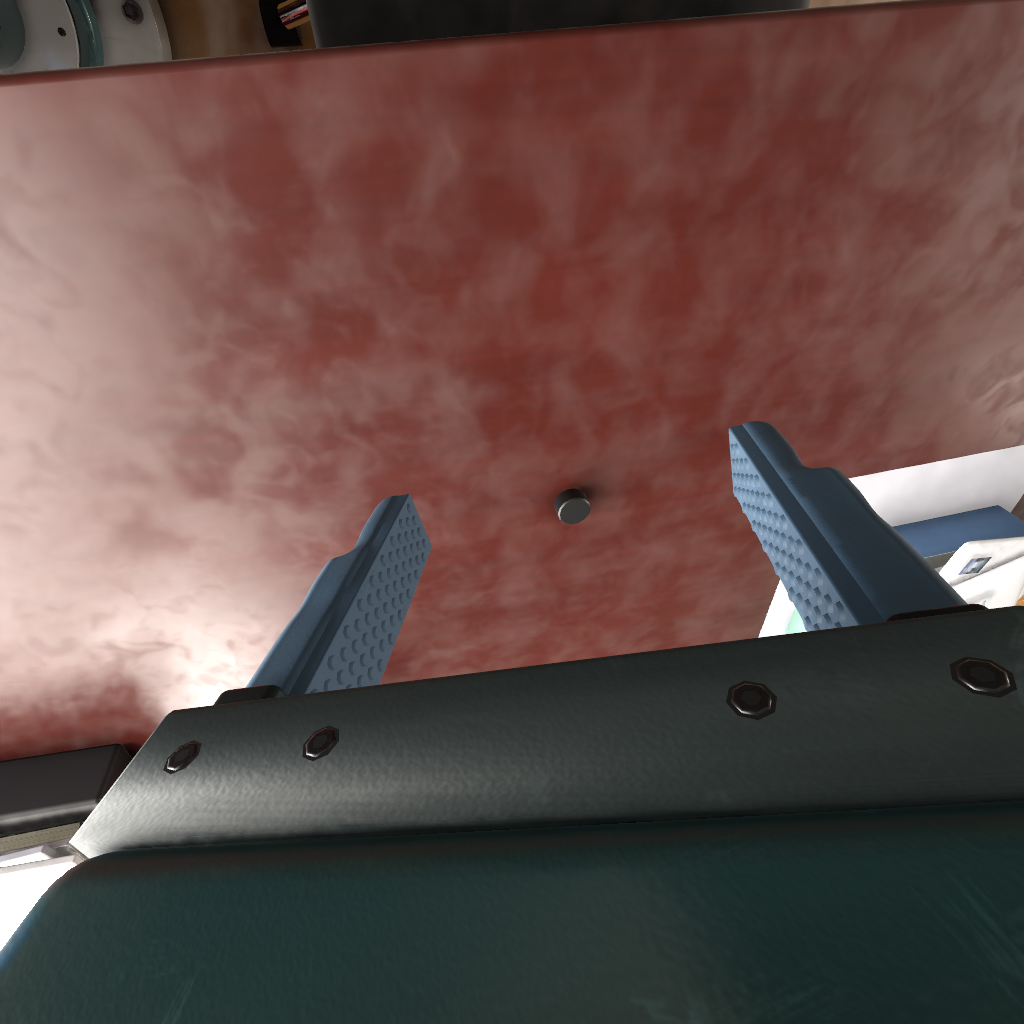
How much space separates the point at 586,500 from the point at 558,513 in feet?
0.088

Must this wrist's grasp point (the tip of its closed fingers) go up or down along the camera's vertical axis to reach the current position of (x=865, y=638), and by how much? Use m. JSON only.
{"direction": "down", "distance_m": 0.019}

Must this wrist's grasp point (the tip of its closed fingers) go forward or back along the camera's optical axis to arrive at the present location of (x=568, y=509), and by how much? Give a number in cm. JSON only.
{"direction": "forward", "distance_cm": 31.1}

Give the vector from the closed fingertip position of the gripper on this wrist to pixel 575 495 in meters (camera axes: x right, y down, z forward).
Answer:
(0.039, -0.009, 0.309)

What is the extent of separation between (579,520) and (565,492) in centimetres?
2.9

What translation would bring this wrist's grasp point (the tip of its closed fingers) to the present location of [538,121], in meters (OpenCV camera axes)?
(-0.001, -0.214, 0.147)

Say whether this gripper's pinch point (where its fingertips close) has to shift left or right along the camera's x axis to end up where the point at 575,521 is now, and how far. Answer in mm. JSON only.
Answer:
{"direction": "right", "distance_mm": 41}

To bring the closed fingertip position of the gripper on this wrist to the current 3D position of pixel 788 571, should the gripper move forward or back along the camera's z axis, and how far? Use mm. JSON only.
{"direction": "back", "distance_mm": 46}

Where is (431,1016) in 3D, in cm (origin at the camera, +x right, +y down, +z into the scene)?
(-0.6, 3.7, 3.9)

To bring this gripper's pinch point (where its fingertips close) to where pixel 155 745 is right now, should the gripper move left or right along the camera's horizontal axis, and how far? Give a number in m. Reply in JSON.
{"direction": "left", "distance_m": 0.065}

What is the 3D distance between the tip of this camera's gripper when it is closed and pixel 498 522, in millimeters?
326

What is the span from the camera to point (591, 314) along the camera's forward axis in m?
0.375

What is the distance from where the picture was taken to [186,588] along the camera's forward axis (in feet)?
1.475

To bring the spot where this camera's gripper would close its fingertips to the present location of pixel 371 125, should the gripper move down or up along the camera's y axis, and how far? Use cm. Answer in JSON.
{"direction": "up", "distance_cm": 20.1}

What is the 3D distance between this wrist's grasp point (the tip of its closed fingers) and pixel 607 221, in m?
0.263

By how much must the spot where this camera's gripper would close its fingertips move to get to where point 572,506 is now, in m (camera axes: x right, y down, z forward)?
(0.037, 0.001, 0.309)

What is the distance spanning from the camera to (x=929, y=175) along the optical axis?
1.192 ft

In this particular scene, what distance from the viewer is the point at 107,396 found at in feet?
1.120

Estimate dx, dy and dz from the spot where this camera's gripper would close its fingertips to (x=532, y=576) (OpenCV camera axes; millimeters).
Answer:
(5, 70, 377)

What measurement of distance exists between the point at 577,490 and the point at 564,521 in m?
0.030
